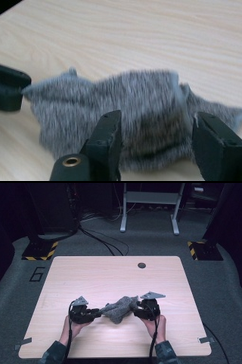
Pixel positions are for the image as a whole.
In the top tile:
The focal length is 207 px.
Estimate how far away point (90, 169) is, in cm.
6.9
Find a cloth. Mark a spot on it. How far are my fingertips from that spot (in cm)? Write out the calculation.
Where the fingertips would meet: at (156, 125), depth: about 11.2 cm
Cloth: at (129, 105), depth: about 16.4 cm
Forward = object depth - fingertip depth = 16.4 - 11.2 = 5.2 cm
Right of the fingertips: about -1.7 cm
Down from the fingertips: about -1.3 cm
Total distance = sqrt(forward^2 + right^2 + down^2) = sqrt(5.2^2 + (-1.7)^2 + (-1.3)^2) = 5.6 cm
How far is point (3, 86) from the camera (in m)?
0.183
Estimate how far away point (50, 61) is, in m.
0.313
